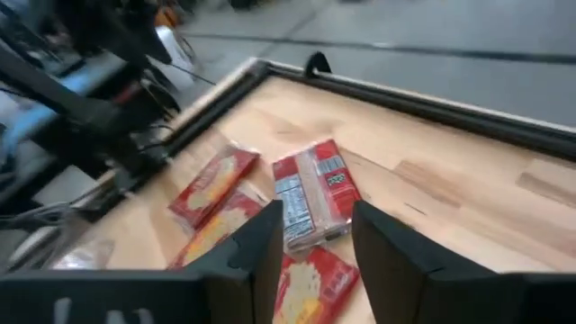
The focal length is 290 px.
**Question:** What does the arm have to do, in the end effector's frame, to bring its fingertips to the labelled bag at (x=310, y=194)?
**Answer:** right by 1.6 cm, down by 11.5 cm, forward by 24.5 cm

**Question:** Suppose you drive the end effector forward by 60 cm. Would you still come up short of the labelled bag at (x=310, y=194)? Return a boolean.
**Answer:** false

